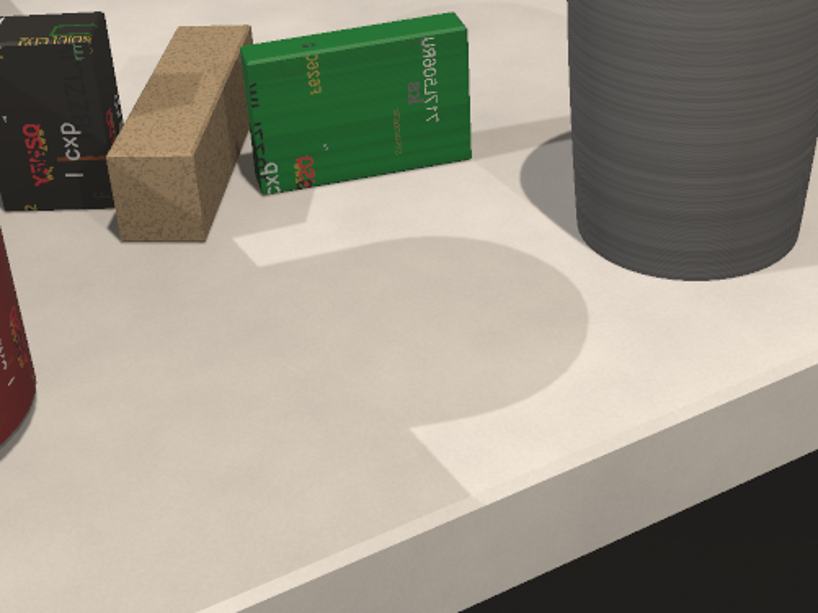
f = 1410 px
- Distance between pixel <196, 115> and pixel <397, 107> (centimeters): 6
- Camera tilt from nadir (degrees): 56
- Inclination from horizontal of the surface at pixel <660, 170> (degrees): 87
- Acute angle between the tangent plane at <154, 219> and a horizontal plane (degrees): 90
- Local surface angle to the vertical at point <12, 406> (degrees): 0
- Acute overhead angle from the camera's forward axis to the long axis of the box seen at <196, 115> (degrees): 7
